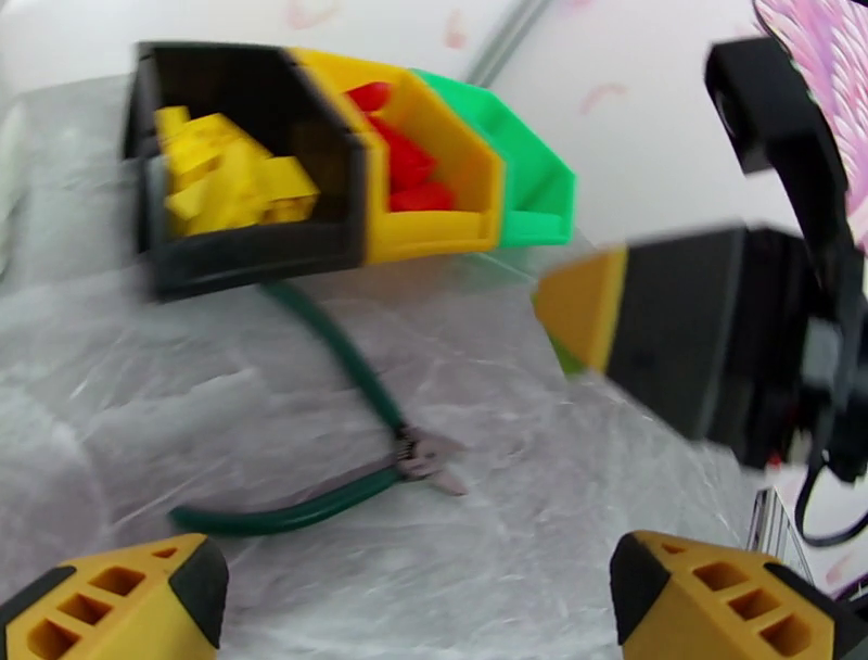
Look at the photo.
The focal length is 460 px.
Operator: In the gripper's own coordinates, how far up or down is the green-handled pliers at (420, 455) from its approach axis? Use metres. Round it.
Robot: It's 0.07 metres down in the gripper's frame.
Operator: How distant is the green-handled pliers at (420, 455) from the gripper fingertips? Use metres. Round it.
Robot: Estimated at 0.13 metres.
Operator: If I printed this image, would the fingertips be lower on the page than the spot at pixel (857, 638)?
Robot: No.
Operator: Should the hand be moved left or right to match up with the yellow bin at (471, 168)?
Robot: Right!
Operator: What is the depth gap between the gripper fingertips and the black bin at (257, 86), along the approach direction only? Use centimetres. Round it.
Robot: 27 centimetres along the approach axis.
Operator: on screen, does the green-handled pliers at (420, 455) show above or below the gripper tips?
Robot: In the picture, the green-handled pliers at (420, 455) is above the gripper tips.
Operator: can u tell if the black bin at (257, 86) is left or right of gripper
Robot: Pretty sure it's left.
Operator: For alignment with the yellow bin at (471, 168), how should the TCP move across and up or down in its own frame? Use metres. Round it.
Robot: The gripper should go 0.04 metres right and 0.05 metres up.
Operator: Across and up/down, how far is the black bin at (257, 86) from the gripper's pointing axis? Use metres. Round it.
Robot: To center the black bin at (257, 86) on the tool axis, the gripper moves 0.12 metres left and 0.12 metres up.
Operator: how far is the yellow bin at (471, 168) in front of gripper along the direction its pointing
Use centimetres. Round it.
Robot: Still 29 centimetres.
